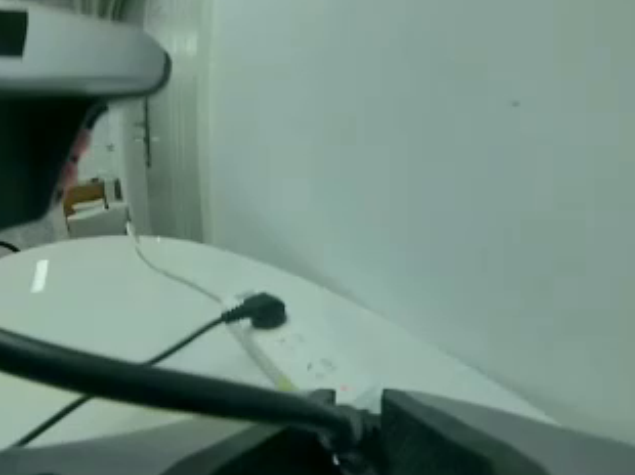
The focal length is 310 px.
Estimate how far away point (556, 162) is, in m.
0.196
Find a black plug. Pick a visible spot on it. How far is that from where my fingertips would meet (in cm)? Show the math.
Where the fingertips would meet: at (339, 385), depth ~ 10.7 cm
Black plug: at (267, 314), depth ~ 27.6 cm
Forward = object depth - fingertip depth = 27.6 - 10.7 = 16.9 cm
Right of the fingertips ~ -7.8 cm
Down from the fingertips ~ 1.6 cm
Distance = sqrt(forward**2 + right**2 + down**2) = sqrt(16.9**2 + (-7.8)**2 + 1.6**2) = 18.7 cm
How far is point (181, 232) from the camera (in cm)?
93.9
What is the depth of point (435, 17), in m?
0.234
